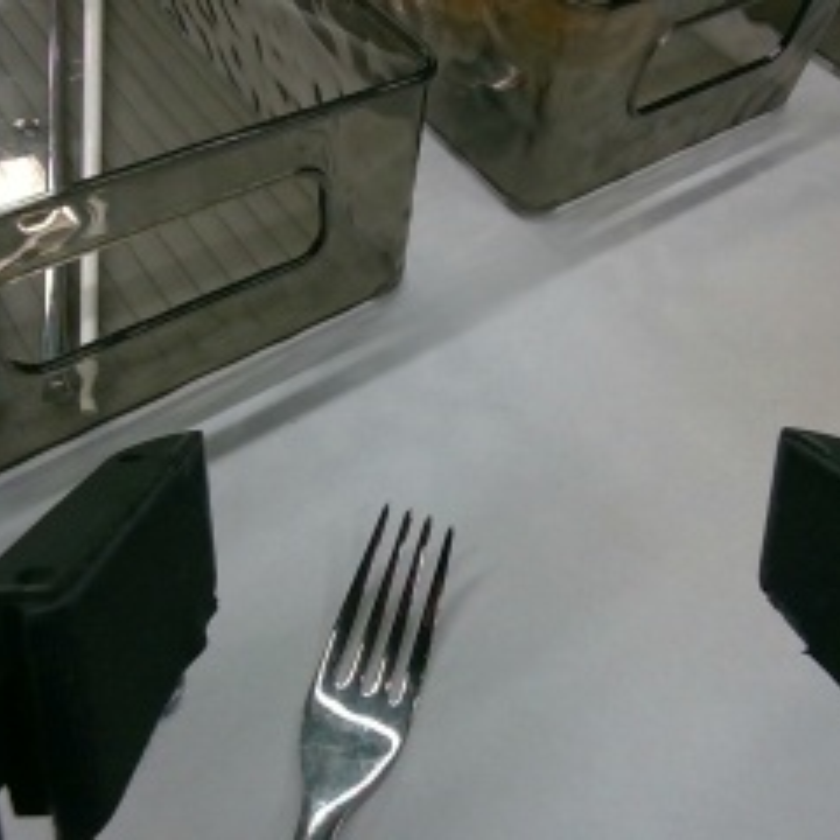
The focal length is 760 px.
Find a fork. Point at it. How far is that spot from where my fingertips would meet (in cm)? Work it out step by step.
Where the fingertips would meet: pixel (494, 471), depth ≈ 11.4 cm
Fork: pixel (379, 677), depth ≈ 17.6 cm
Forward = object depth - fingertip depth = 17.6 - 11.4 = 6.2 cm
Right of the fingertips ≈ -2.1 cm
Down from the fingertips ≈ 5.2 cm
Straight-line distance = √(forward² + right² + down²) = √(6.2² + (-2.1)² + 5.2²) = 8.4 cm
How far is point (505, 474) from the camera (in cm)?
21.1
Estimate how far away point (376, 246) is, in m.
0.22
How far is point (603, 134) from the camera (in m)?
0.25
